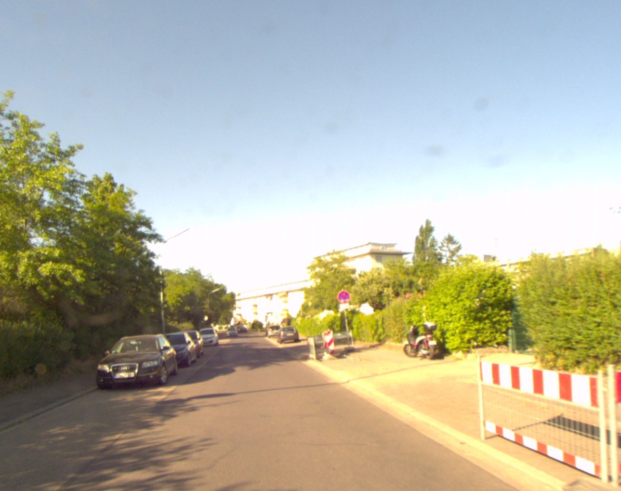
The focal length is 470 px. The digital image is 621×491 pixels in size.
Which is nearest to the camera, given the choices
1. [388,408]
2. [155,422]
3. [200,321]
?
[155,422]

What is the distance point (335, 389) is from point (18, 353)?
868cm

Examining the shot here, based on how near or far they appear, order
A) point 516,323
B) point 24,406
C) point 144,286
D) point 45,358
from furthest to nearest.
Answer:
point 144,286
point 516,323
point 45,358
point 24,406

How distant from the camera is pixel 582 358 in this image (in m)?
10.5

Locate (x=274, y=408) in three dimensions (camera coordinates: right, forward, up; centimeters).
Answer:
(-73, 874, -312)

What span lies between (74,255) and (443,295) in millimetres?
12899

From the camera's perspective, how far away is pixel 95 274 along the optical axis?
1586 cm

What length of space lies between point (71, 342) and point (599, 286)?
14.9 meters

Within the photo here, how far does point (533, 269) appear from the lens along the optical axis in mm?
11641

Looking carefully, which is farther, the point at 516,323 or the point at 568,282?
the point at 516,323

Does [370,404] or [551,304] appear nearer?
[370,404]

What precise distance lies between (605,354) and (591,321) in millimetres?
661

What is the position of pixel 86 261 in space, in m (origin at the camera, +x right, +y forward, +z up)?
(-9.10, 18.07, -0.58)

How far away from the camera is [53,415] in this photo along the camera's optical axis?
355 inches

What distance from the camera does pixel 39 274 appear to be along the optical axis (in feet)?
51.4

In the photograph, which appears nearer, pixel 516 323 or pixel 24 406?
pixel 24 406

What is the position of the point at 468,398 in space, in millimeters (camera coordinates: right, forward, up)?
(2823, 8837, -2840)

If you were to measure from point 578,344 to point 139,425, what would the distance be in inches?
345

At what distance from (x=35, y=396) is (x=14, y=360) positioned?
1.22 m

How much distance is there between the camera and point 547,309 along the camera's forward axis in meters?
11.1

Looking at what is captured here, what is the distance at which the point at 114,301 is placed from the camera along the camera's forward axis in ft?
64.5

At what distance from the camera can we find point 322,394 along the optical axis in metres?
10.5

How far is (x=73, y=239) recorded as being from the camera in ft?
52.4
